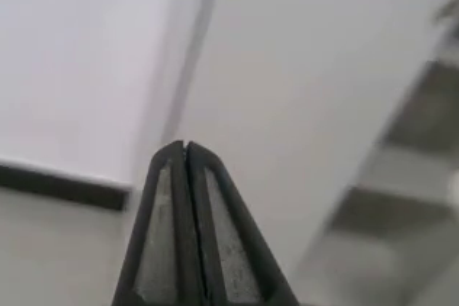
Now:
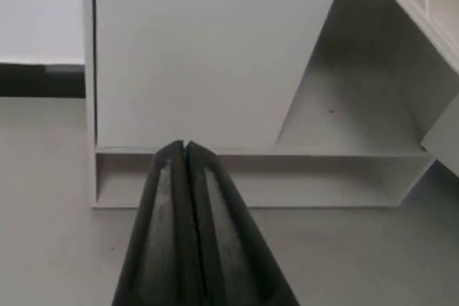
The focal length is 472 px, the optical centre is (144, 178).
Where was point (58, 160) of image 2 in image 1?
[95, 264]
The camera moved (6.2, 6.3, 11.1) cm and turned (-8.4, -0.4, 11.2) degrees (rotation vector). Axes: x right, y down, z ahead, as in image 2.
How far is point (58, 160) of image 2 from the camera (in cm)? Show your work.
Same point in image 1: (95, 264)
Lens distortion: small
Corrected for the turn = (95, 264) rotated by (8.4, 0.4, -11.2) degrees = (110, 202)
Disparity in x = 110 - 58 = 52 px
Pixels from centre = 110 - 144 = -34 px
Depth = (focal length · move right - pixels from centre · move ahead) / disparity = (472 · 6.2 - (-34) · 11.1) / 52 = (2926.4 - (-377.4)) / 52 = 3303.8 / 52 = 63.5 cm
